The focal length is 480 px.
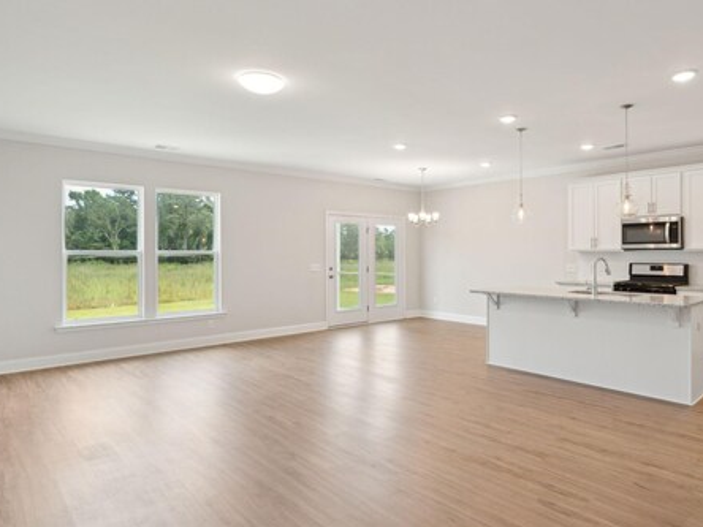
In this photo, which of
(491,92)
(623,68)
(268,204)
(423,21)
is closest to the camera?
(423,21)

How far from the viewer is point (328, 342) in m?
7.34

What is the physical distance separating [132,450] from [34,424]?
46.0 inches

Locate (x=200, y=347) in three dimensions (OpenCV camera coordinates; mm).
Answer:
(-2112, 1198, 7183)

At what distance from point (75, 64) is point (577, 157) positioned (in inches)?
237

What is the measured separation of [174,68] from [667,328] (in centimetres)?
462

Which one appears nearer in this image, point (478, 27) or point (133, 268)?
point (478, 27)

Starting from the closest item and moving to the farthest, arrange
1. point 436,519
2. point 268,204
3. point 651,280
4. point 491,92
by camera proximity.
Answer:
point 436,519 < point 491,92 < point 651,280 < point 268,204

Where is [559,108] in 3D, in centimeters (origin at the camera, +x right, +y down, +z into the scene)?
(201, -150, 442)

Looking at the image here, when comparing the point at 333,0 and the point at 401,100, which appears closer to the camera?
the point at 333,0

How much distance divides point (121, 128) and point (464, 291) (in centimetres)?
618

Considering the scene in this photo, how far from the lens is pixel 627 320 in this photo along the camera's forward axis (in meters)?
4.26

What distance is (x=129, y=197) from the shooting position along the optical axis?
6.81 metres

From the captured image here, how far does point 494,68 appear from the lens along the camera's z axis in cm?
353

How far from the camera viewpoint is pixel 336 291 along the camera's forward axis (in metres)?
8.76

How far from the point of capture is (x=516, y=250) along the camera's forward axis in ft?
26.6

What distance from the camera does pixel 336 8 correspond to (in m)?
2.78

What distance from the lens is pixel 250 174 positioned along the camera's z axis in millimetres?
7740

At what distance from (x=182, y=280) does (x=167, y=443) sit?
3.88 m

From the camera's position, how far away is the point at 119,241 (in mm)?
6703

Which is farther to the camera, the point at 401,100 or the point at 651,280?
the point at 651,280

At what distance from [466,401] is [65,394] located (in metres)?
3.84

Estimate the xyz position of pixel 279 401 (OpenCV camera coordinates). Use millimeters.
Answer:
(-635, 1262, 4522)
